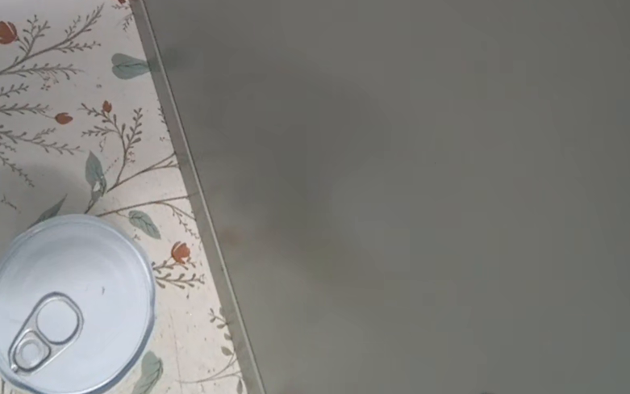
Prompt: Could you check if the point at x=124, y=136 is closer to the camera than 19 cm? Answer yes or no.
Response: No

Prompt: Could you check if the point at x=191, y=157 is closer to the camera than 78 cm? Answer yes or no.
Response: Yes

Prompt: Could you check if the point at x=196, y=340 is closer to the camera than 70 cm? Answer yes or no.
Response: Yes

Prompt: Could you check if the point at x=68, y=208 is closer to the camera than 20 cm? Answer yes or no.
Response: No

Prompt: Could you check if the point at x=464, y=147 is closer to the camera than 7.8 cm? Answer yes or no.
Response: No

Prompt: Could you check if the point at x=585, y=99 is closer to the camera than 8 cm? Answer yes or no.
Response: No

